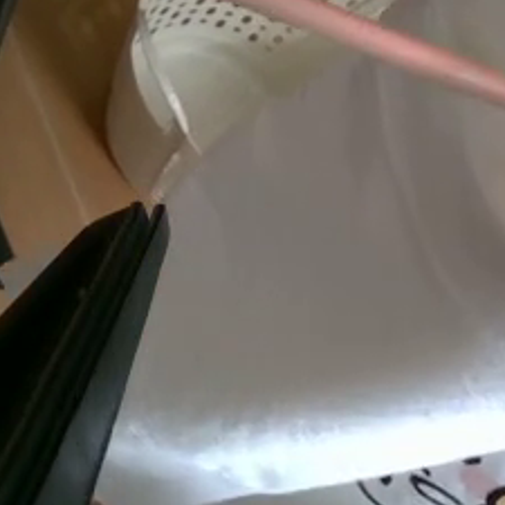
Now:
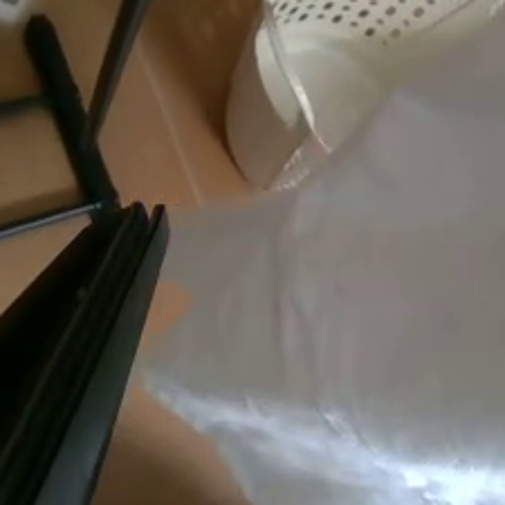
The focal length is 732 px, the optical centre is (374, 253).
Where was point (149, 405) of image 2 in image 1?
hidden
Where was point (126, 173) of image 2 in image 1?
[0, 176]
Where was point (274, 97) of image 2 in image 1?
[150, 103]
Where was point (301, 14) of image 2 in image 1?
[184, 18]
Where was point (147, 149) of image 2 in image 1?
[22, 150]
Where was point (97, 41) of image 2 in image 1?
out of view
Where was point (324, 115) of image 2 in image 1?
[202, 120]
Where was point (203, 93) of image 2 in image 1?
[82, 94]
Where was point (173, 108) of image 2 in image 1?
[51, 109]
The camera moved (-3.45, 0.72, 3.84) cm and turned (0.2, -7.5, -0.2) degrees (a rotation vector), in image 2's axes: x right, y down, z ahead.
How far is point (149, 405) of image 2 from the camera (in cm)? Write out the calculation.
Same point in image 1: hidden, so can't triangulate
Depth by eye ≈ 101.2 cm
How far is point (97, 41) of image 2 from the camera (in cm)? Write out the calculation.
Same point in image 1: out of view, so can't triangulate
Depth by eye ≈ 108.1 cm
